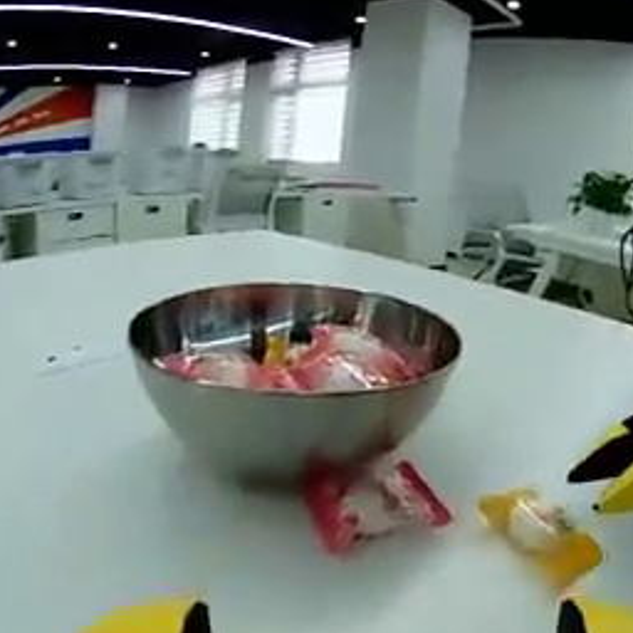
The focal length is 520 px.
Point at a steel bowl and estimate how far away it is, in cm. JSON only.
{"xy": [265, 436], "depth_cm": 23.7}
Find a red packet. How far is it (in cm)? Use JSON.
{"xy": [372, 503], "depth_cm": 26.8}
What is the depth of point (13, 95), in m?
5.21
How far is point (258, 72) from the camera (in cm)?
563.9
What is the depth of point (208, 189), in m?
2.51
